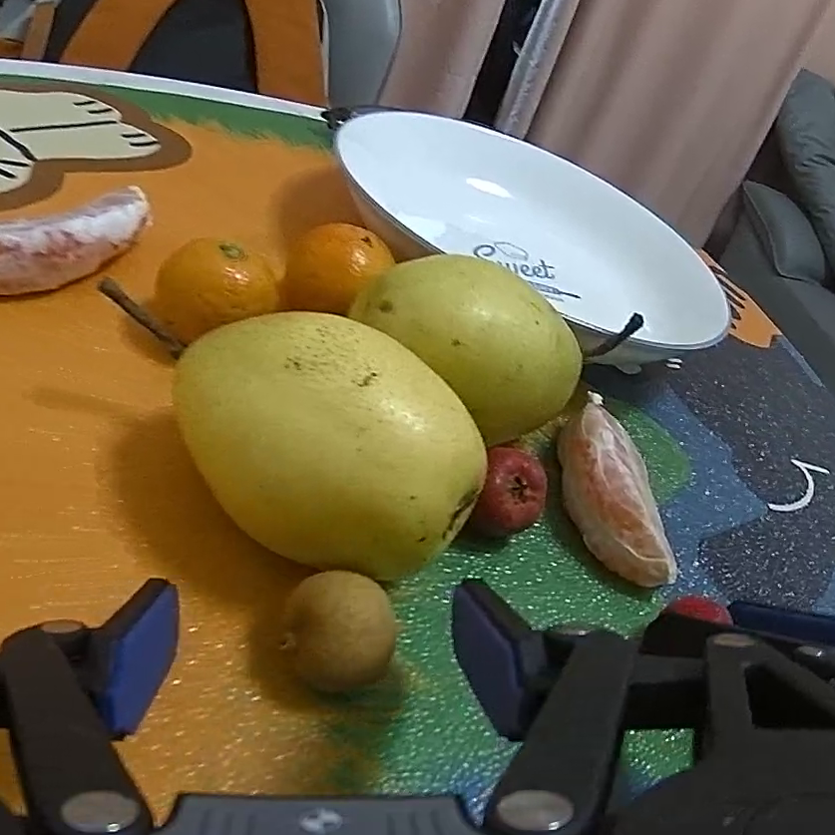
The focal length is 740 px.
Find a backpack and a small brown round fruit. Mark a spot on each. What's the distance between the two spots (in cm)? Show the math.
Backpack: at (178, 11), depth ~ 62.7 cm
Small brown round fruit: at (338, 627), depth ~ 15.5 cm
Offset across the image ~ 45.6 cm
Depth offset = 62.7 - 15.5 = 47.2 cm
Total distance = sqrt(offset across the image**2 + depth offset**2) = sqrt(45.6**2 + 47.2**2) = 65.6 cm
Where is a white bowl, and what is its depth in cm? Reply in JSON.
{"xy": [433, 183], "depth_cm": 37.1}
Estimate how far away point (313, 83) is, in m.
0.648
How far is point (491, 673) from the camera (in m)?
0.112
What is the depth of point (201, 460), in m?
0.174
